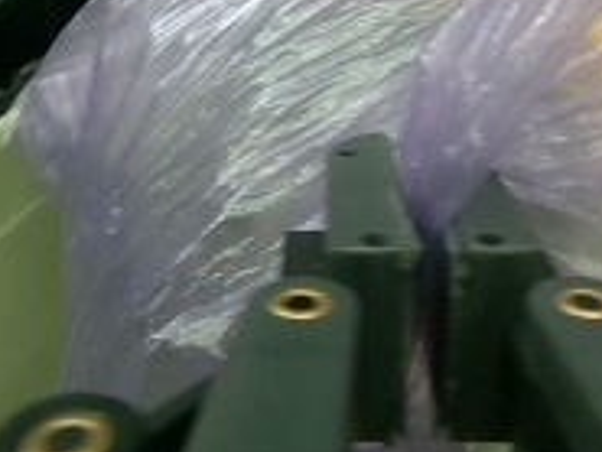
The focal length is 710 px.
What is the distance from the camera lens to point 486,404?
84mm

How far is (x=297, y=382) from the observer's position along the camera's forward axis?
0.06 metres

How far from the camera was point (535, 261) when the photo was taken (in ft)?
0.26

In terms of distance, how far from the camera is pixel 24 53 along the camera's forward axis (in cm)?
228.6

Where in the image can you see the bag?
(307, 40)

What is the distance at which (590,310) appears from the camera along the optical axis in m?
0.07

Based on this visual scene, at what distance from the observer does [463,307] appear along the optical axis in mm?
81

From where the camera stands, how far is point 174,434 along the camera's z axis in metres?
0.07
